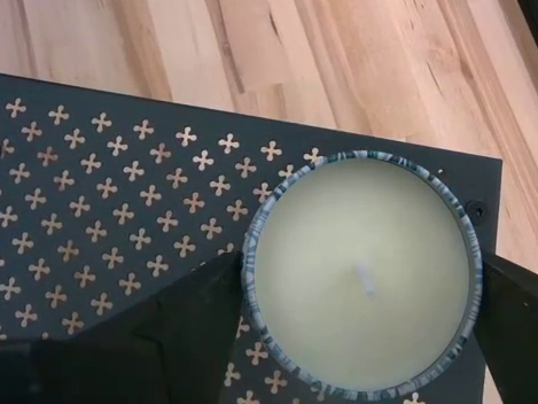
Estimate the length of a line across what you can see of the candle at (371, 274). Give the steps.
True span ≈ 5.9 cm
Edges: (252, 306), (476, 246)
Span in pixels = √((476 − 252)² + (306 − 246)²) = 232 px
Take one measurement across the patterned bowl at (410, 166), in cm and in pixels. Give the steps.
True span ≈ 6.0 cm
Edges: (242, 275), (481, 275)
Span in pixels = 481 − 242 = 239 px
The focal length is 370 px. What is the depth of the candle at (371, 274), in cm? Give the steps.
Distance = focal length × true span / span in pixels = 370 × 5.9 / 232 = 9.4 cm
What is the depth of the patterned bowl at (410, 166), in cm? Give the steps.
Distance = focal length × true span / span in pixels = 370 × 6.0 / 239 = 9.3 cm
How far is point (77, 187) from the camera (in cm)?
13.5
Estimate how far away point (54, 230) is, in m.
0.132
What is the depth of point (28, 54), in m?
0.283
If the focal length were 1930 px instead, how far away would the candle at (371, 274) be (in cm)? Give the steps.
Distance = focal length × true span / span in pixels = 1930 × 5.9 / 232 = 49.1 cm
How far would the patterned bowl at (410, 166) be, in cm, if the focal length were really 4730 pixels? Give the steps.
Distance = focal length × true span / span in pixels = 4730 × 6.0 / 239 = 118.7 cm
